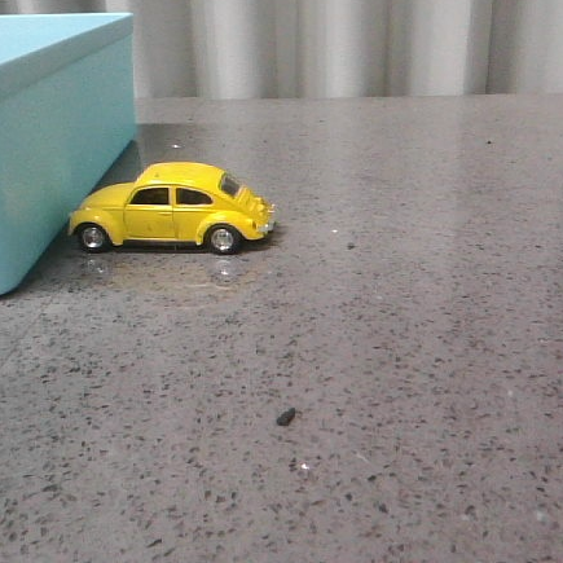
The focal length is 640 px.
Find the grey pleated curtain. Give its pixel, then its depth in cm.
(341, 17), 69.0 cm
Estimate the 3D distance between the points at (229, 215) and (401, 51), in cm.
52.1
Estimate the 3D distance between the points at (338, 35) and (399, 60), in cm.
11.6
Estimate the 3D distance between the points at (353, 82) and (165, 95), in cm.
22.2
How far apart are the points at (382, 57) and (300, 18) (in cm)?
11.1
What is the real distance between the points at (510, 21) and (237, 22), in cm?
32.6
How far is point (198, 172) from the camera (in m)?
0.331
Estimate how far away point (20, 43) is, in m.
0.531
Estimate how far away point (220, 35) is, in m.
0.706
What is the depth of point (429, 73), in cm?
73.2
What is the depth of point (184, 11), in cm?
76.7
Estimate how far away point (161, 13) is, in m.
0.729
